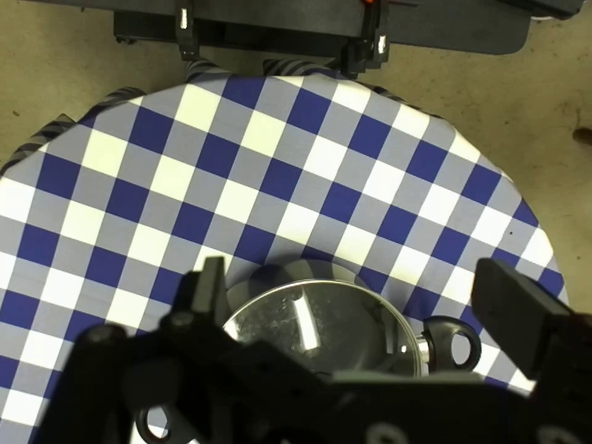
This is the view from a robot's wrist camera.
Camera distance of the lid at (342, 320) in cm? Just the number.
59.4

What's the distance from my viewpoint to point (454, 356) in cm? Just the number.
53.6

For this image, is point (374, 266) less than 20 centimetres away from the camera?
nope

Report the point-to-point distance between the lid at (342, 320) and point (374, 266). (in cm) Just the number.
8.2

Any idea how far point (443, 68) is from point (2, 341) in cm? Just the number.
130.2

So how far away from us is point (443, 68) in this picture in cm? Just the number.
137.2

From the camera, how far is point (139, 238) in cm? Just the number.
53.4

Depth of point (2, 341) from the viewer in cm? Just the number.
53.7

